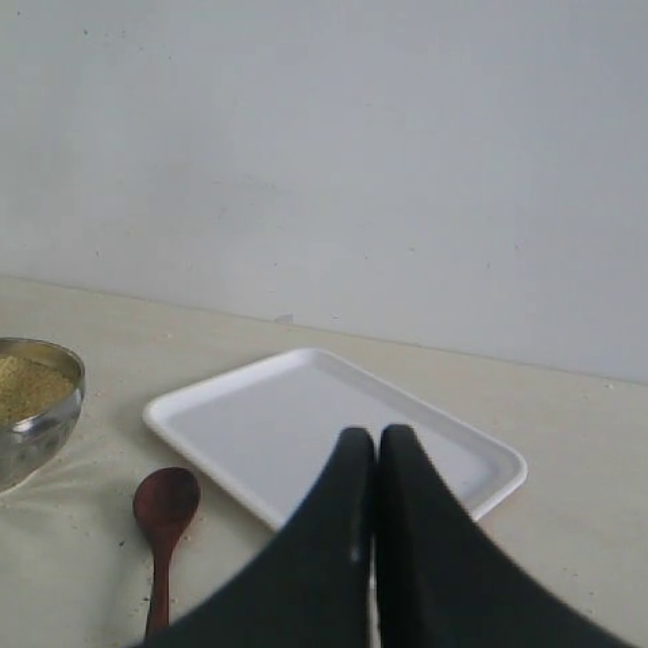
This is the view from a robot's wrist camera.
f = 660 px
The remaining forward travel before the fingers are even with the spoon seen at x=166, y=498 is 25.9cm.
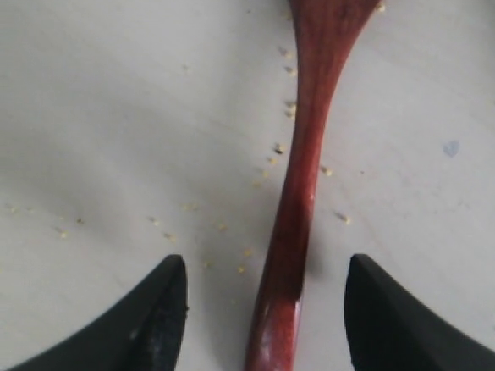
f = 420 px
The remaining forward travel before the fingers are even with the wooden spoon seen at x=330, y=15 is 2.2cm.
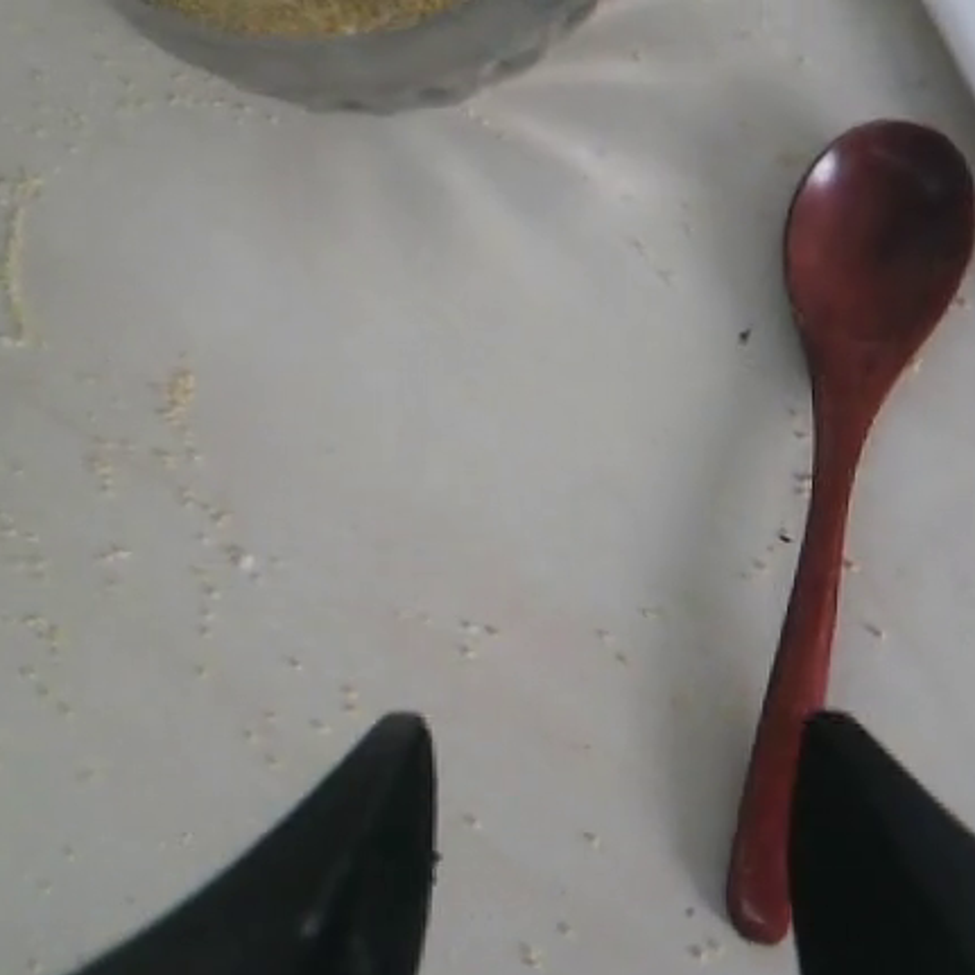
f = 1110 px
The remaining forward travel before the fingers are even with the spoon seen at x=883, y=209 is 15.3cm.
